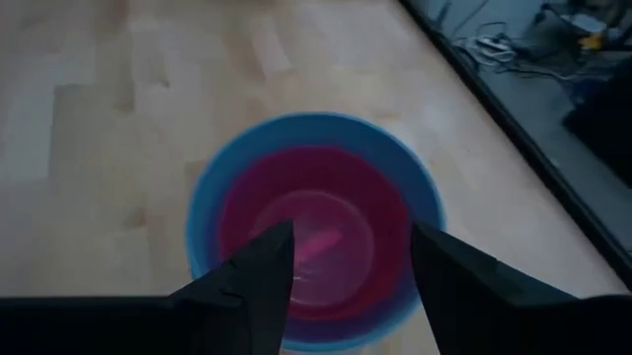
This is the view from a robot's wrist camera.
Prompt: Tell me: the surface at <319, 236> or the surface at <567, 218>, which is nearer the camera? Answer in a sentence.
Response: Of the two, the surface at <319, 236> and the surface at <567, 218>, the one nearest the camera is the surface at <319, 236>.

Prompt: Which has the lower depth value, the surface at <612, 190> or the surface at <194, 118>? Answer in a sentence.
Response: Of the surface at <612, 190> and the surface at <194, 118>, the shallower in depth is the surface at <194, 118>.

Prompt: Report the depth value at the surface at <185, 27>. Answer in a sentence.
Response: The surface at <185, 27> has a depth from the camera of 500 millimetres.

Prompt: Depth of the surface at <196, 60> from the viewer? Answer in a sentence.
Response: The z-distance from the camera to the surface at <196, 60> is 461 millimetres.

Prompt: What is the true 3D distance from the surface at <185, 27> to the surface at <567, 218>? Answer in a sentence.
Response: From the surface at <185, 27> to the surface at <567, 218> it is 630 millimetres.

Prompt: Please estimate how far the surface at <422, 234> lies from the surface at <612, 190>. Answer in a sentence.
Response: In the real scene, the surface at <422, 234> and the surface at <612, 190> are separated by 2285 millimetres, point to point.

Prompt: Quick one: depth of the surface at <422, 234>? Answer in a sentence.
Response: The estimated depth of the surface at <422, 234> from the camera is 91 millimetres.

